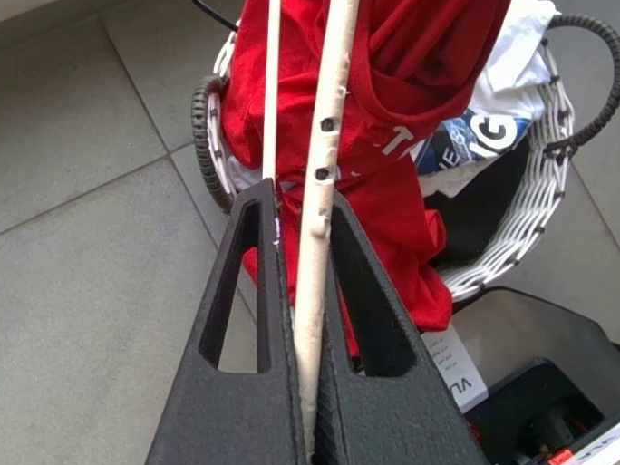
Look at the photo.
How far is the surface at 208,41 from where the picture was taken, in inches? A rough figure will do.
35

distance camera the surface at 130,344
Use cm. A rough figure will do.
81

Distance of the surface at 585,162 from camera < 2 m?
Yes.

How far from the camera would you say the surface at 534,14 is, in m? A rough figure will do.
0.62

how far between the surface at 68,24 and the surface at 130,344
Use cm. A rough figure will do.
47

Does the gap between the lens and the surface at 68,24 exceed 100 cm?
No.

